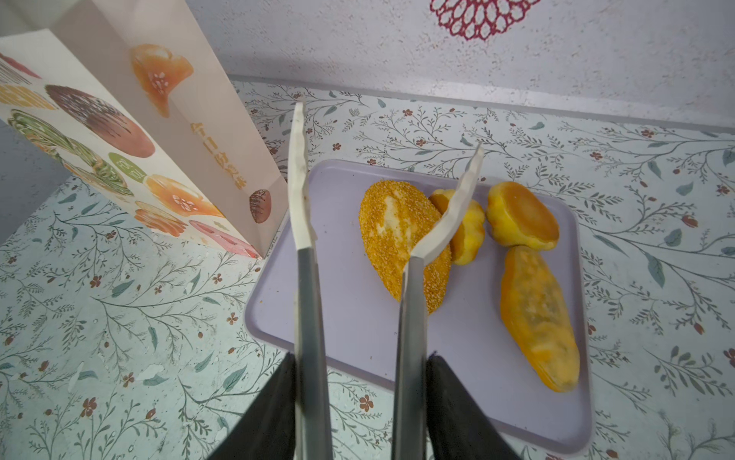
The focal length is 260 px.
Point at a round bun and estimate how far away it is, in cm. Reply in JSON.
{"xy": [521, 215], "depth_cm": 29.2}
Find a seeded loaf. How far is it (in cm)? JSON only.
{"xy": [393, 231], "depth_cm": 28.6}
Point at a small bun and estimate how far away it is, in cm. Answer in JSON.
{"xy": [469, 231], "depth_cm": 28.4}
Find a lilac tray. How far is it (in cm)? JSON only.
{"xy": [349, 318], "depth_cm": 31.2}
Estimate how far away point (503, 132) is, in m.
0.430
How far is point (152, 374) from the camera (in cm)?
31.0
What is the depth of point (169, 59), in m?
0.210
